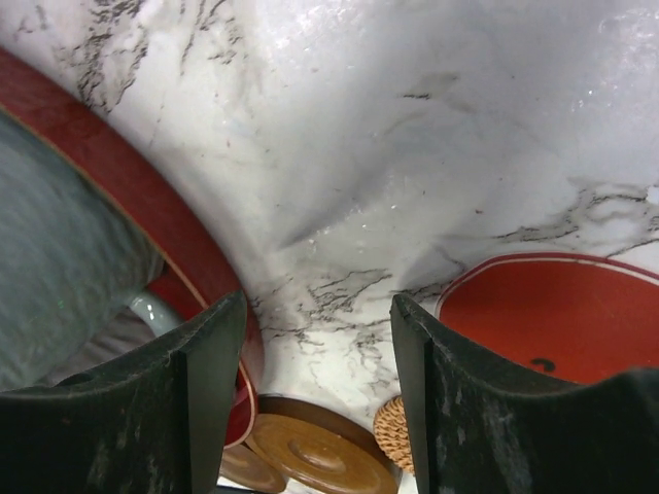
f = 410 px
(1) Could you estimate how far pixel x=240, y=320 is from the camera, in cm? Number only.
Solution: 14.1
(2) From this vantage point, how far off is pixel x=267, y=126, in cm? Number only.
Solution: 12.5
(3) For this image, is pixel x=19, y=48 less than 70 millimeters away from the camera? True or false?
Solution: False.
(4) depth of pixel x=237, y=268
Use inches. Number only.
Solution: 7.0
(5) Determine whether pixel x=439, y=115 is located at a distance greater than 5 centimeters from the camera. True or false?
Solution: True.
